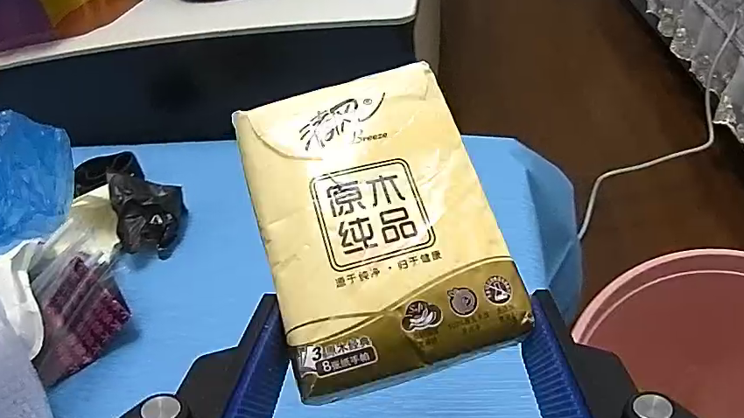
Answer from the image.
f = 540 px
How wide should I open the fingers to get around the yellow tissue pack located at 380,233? The yellow tissue pack located at 380,233: about 0.050 m.
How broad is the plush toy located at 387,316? I can't spot any plush toy.
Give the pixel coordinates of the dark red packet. 87,325
